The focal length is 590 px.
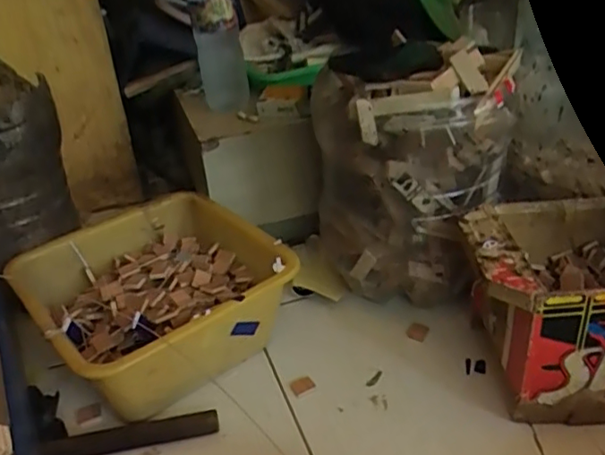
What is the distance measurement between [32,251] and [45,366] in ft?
0.462

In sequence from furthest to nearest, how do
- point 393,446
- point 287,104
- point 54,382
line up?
point 287,104 → point 54,382 → point 393,446

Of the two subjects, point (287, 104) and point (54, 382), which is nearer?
point (54, 382)

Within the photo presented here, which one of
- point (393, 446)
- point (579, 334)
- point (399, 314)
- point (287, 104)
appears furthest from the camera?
point (287, 104)

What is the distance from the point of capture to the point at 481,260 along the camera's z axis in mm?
564

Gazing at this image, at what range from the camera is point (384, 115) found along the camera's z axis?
25.88 inches

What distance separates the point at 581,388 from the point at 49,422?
546 mm

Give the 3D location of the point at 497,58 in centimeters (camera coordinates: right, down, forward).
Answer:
(23.7, -20.5, 71.6)

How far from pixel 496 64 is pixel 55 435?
66.0 cm

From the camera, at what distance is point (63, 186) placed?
0.743 meters

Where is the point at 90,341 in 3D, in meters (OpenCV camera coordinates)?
(-0.233, 0.126, 0.649)

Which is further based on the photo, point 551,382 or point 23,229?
point 23,229

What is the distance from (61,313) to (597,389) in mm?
586

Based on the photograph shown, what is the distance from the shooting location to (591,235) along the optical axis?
2.180 feet

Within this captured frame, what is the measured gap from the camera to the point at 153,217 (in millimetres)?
789

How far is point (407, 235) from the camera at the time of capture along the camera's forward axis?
28.30 inches

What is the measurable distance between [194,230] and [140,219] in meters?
0.074

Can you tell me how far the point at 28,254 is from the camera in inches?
28.05

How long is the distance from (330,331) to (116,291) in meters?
0.266

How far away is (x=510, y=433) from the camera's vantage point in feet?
1.999

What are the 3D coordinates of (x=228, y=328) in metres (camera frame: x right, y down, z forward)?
(-0.080, 0.109, 0.640)

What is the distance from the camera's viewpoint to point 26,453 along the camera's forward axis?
0.561 metres

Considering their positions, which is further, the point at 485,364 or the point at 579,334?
the point at 485,364
